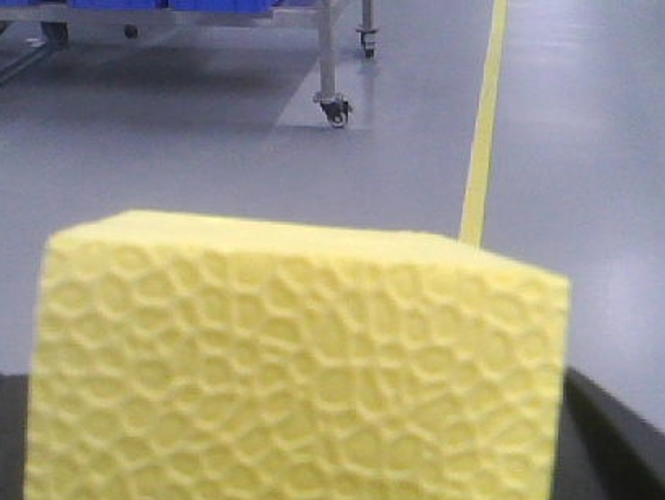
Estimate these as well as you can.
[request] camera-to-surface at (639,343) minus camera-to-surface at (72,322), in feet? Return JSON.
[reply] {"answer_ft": 5.3}
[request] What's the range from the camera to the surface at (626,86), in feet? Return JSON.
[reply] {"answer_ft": 9.1}
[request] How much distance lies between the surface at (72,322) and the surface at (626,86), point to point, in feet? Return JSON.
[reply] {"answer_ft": 9.7}
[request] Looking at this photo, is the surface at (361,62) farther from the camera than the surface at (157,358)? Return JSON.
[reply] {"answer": true}
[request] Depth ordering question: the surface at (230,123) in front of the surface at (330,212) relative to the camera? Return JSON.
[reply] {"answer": false}
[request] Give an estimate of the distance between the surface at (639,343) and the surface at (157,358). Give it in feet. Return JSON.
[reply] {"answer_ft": 5.7}
